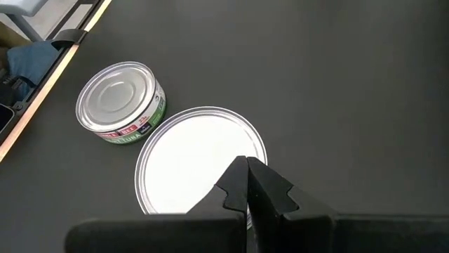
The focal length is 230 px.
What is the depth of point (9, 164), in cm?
25.5
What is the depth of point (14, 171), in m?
0.249
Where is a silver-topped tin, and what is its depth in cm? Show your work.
Location: (121, 102)
Endpoints: (94, 131), (152, 73)
Size in the image = √((152 - 94)² + (131 - 73)²) = 82 px
True size ≈ 8.0 cm
Distance = focal length × true size / size in the image = 230 × 8.0 / 82 = 22.4 cm
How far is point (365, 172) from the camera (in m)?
0.184
